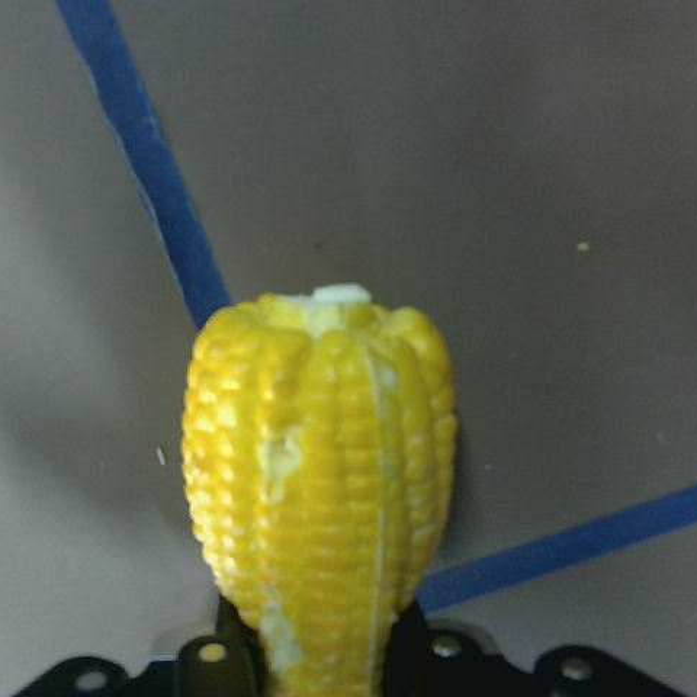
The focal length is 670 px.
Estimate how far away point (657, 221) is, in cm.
14.7
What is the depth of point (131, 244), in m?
0.150
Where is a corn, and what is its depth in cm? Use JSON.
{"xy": [318, 421], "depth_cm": 10.5}
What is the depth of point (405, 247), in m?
0.150
